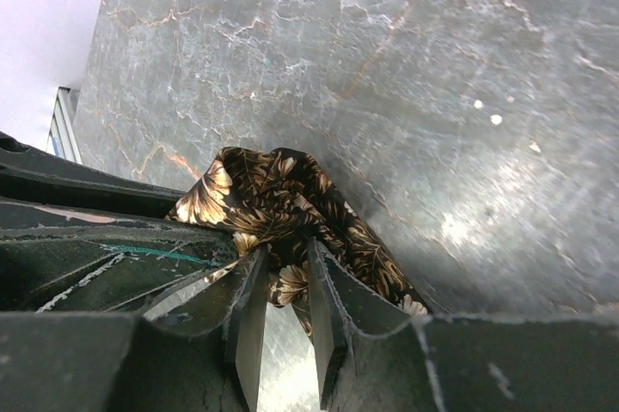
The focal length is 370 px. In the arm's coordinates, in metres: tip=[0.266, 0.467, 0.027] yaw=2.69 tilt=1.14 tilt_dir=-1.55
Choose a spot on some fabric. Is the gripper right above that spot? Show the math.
Fabric: pixel (264, 196)
Spot straight below the gripper: (287, 248)
Gap right in the image: about 0.012 m, ignoring height (the point only appears left of the landing spot because of the viewpoint)
Gap up in the image: about 0.018 m
Image right, in the arm's axes = (cos(yaw), sin(yaw)) = (cos(2.69), sin(2.69)) = (-0.900, 0.436)
Image up, in the arm's axes = (-sin(yaw), cos(yaw)) = (-0.436, -0.900)
Move = gap right * image right + gap up * image up = 0.012 * (-0.900, 0.436) + 0.018 * (-0.436, -0.900) = (-0.019, -0.011) m
Goal = tip + move = (0.266, 0.467) + (-0.019, -0.011) = (0.247, 0.456) m
Distance to move = sqrt((-0.019)^2 + (-0.011)^2) = 0.022 m
Lined up (within 0.02 m)? 0.022 >= 0.02, so no
